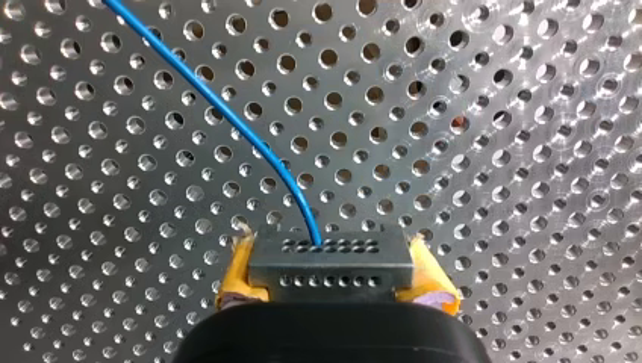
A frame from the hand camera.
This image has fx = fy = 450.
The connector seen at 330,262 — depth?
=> 11.2 cm
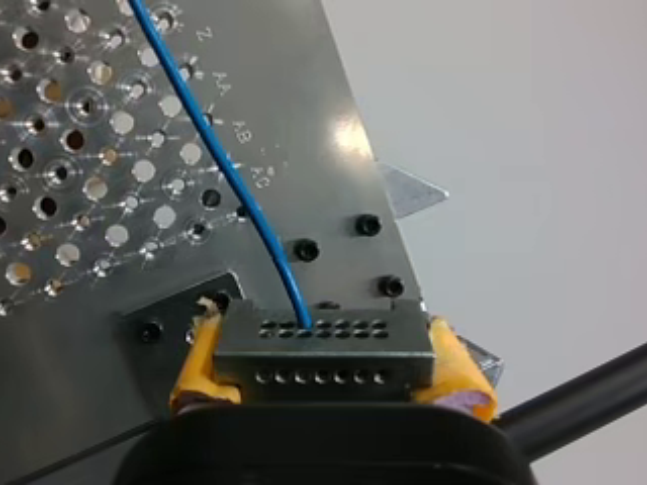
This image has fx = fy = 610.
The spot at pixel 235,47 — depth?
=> 24.5 cm
